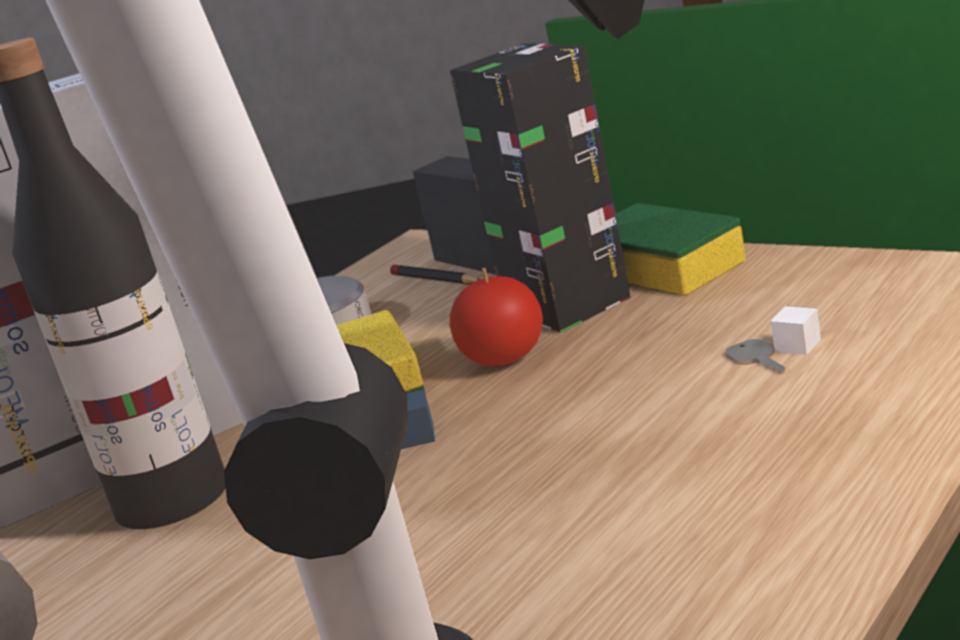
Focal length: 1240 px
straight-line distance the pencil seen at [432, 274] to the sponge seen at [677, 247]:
0.242m.
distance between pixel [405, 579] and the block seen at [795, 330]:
0.388m.
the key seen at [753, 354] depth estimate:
0.811m.
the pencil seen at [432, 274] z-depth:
1.073m.
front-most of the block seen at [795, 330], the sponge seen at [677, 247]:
The block.
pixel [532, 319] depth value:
0.864m.
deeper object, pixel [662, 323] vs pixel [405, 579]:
Pixel [662, 323].
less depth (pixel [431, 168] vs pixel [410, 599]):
Pixel [410, 599].
